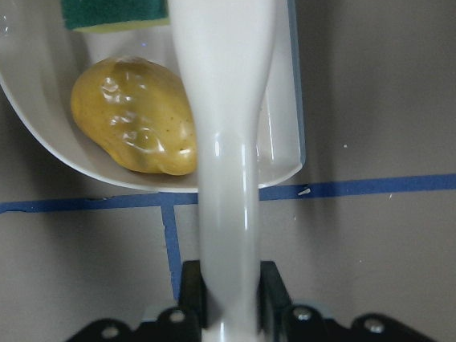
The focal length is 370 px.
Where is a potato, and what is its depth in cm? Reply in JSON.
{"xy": [130, 105], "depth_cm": 21.8}
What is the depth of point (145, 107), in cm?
21.7
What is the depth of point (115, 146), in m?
0.227
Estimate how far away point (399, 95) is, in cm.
22.6
